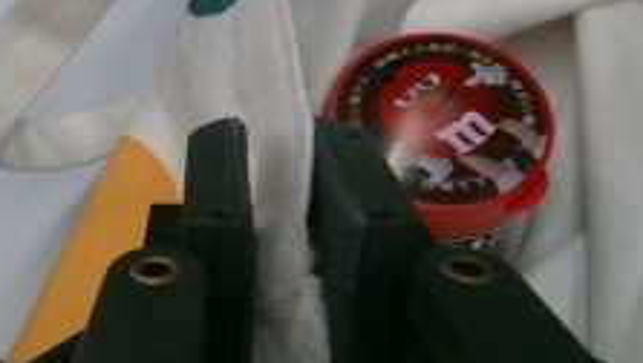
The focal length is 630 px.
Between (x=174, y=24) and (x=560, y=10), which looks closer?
(x=560, y=10)

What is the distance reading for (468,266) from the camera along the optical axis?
0.08m

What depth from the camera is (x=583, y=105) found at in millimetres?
240

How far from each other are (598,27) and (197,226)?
0.22 metres

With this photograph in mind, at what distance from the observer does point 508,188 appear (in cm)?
18.0

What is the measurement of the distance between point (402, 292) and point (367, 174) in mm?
18

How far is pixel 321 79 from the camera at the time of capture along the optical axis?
20.9 cm

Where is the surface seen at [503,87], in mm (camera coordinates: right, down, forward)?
(52, -28, 194)

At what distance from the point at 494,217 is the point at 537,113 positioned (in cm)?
3.3

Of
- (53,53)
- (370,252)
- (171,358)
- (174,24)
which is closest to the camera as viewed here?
(171,358)

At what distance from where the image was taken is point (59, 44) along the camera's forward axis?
17.6 centimetres

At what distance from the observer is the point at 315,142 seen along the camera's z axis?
10.3 centimetres

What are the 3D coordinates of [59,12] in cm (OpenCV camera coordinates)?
(-7.6, -4.9, 16.9)

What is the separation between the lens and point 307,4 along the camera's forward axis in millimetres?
226

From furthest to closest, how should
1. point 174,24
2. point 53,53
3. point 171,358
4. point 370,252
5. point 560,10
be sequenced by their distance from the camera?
point 174,24 → point 560,10 → point 53,53 → point 370,252 → point 171,358

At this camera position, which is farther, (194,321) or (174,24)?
(174,24)

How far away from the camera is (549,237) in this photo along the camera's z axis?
0.767 feet

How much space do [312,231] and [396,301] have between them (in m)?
0.02

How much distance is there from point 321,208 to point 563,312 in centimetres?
14.9

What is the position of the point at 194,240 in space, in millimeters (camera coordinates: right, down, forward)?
(-16, 7, 77)

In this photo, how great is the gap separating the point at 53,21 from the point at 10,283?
12.4 cm

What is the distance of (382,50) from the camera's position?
20.3cm

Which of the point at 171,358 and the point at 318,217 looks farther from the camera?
the point at 318,217
